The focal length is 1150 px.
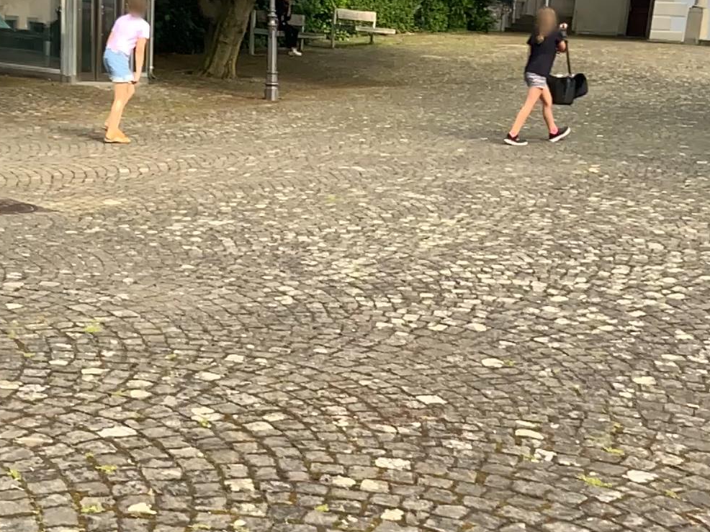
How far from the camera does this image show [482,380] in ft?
14.4

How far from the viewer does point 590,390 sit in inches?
170

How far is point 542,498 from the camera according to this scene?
3209 millimetres

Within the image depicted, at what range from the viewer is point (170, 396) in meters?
3.90

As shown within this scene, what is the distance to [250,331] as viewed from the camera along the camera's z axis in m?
4.83

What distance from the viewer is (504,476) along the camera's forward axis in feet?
11.0

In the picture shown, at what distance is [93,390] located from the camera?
153 inches

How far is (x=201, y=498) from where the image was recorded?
3010 millimetres
